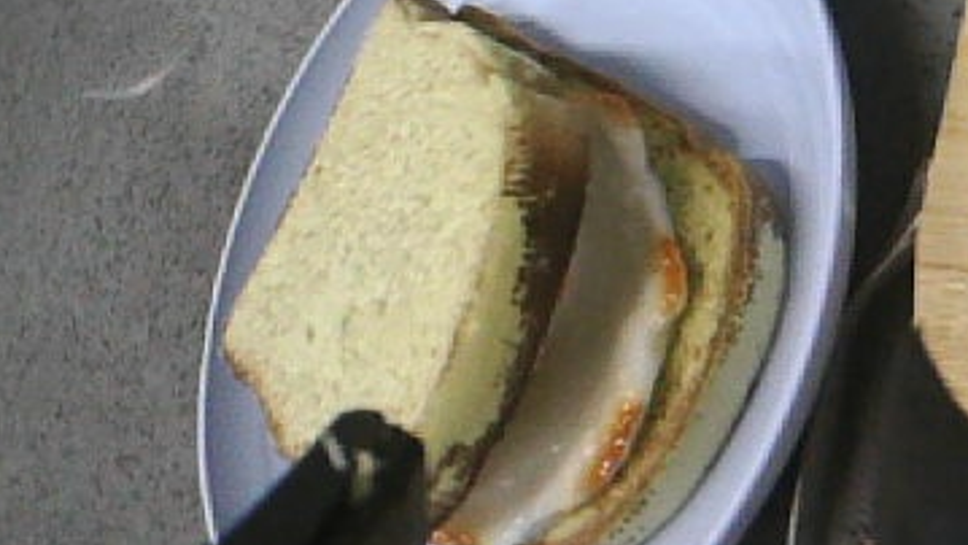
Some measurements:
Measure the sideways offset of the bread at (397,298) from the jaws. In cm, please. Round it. left 5 centimeters
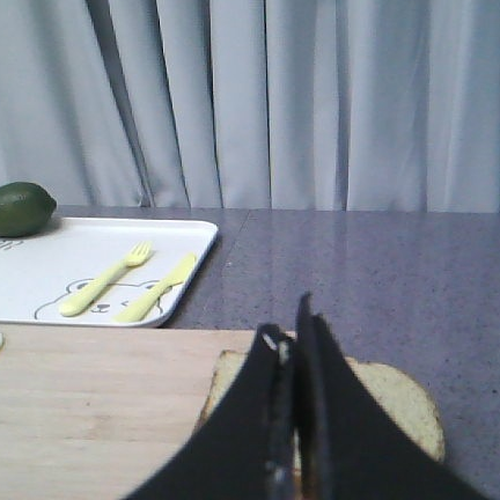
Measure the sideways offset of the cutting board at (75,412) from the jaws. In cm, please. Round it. left 14 centimeters
